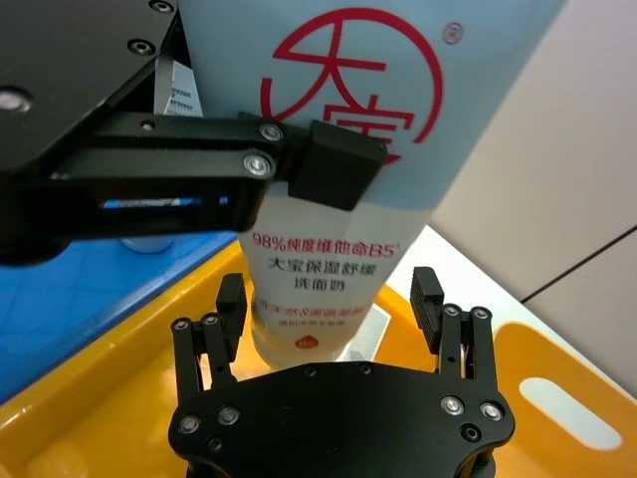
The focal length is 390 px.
**I need to know if the point at (x=78, y=334) is closer than 40 cm to the camera.
(a) Yes
(b) No**
a

**camera to the point at (x=178, y=301) distance pls
(a) 49.6 cm
(b) 5.4 cm
(c) 23.7 cm
(d) 11.3 cm**
c

**So is the point at (x=41, y=294) further from the camera than 70 cm, would you say?
(a) No
(b) Yes**
a

**Check: the point at (x=241, y=34) nearer than 5 cm to camera?
(a) Yes
(b) No**
b

**depth from camera for the point at (x=312, y=20)
(a) 13.0 cm
(b) 2.7 cm
(c) 4.5 cm
(d) 7.7 cm**
d

**How far away from the viewer does the point at (x=313, y=86) sit?
(a) 8.7 cm
(b) 2.7 cm
(c) 1.5 cm
(d) 4.9 cm**
a

**distance camera the point at (x=81, y=331)
(a) 13.7 cm
(b) 20.2 cm
(c) 9.2 cm
(d) 6.2 cm**
b

**What's the 3D distance the point at (x=81, y=331) to the point at (x=78, y=334)? Give it in cm.**
0.2 cm

